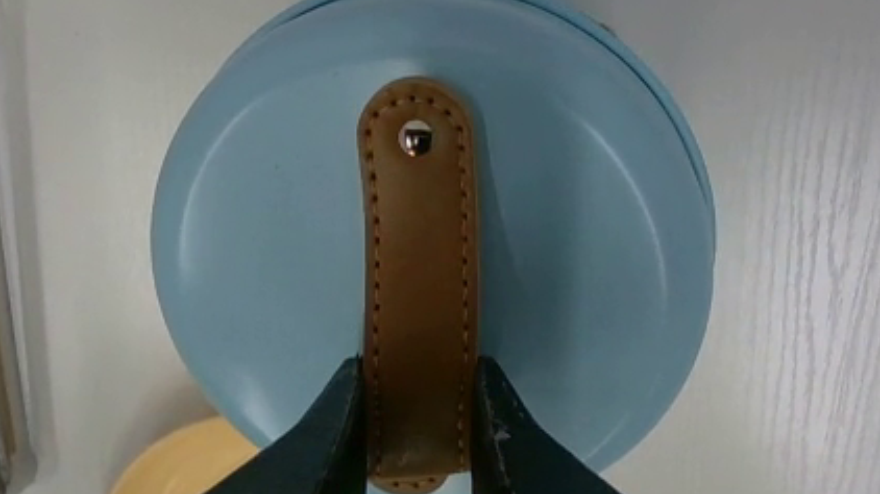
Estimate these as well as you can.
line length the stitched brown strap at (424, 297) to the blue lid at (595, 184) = 0.036 m
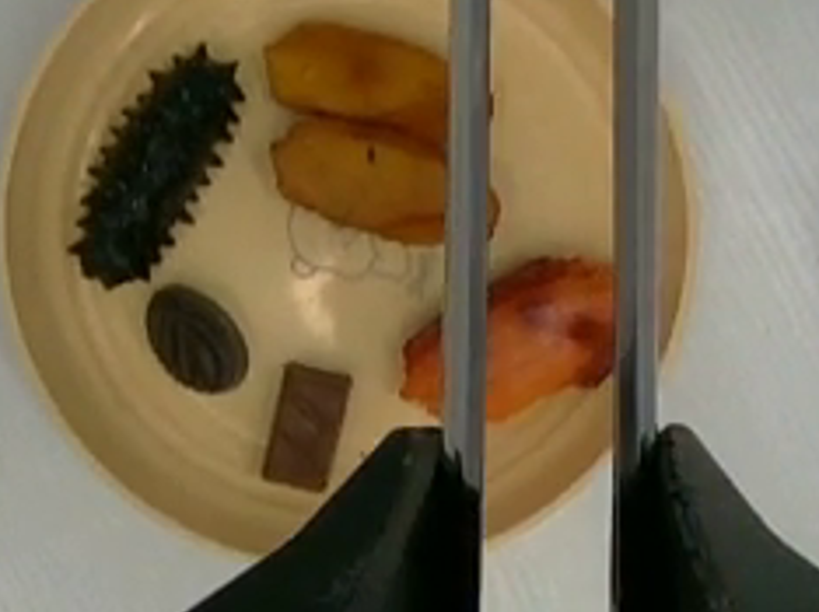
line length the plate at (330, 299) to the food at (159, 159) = 0.066 m
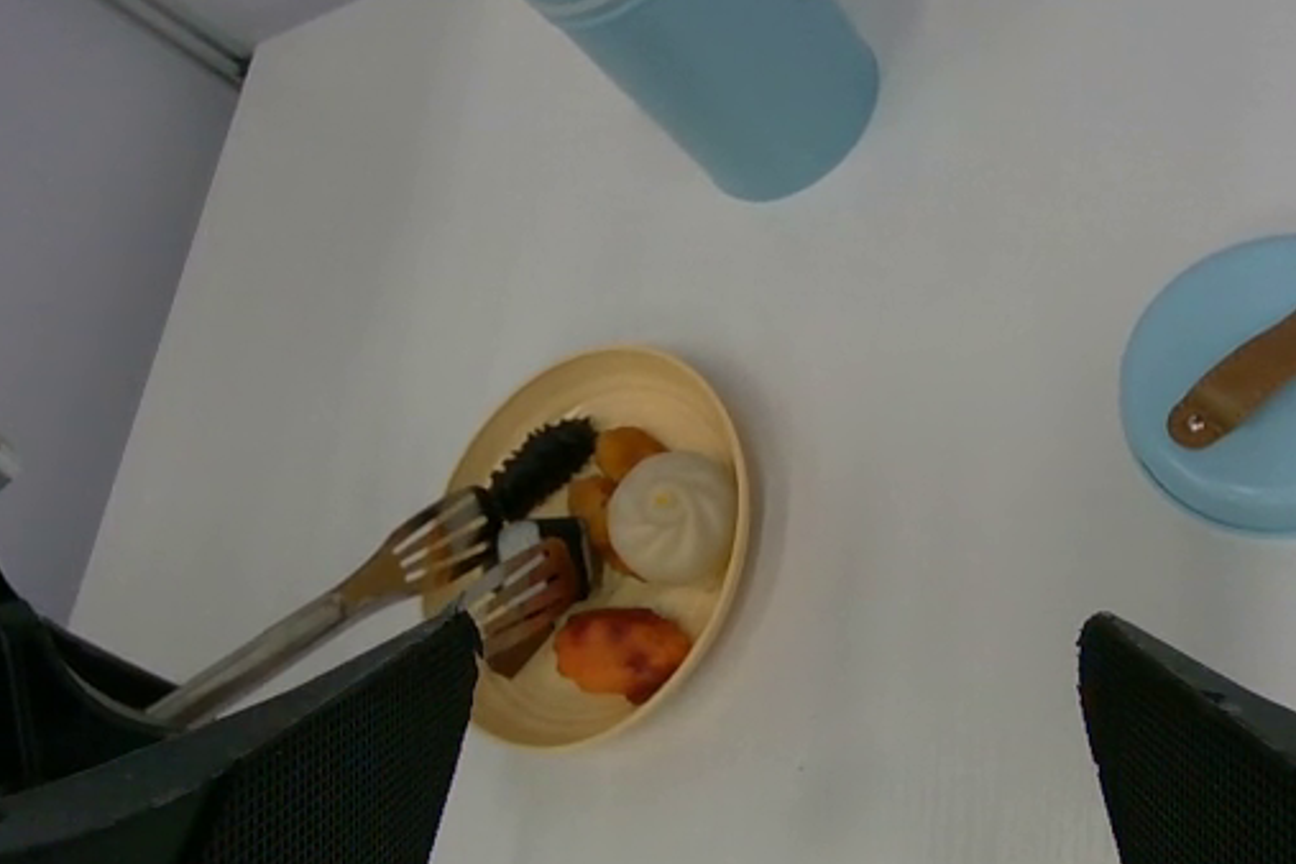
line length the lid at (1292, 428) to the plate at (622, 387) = 0.310 m
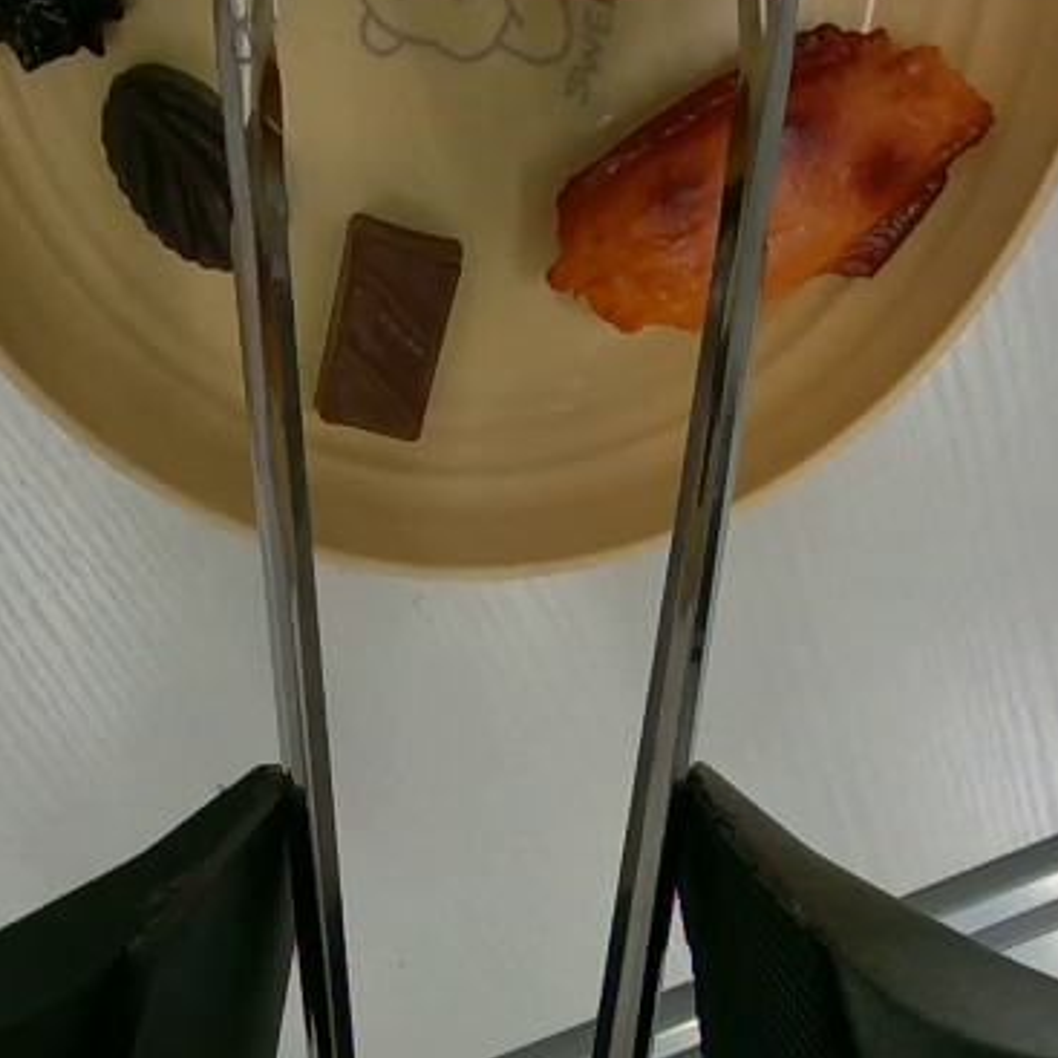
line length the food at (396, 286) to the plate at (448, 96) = 0.033 m
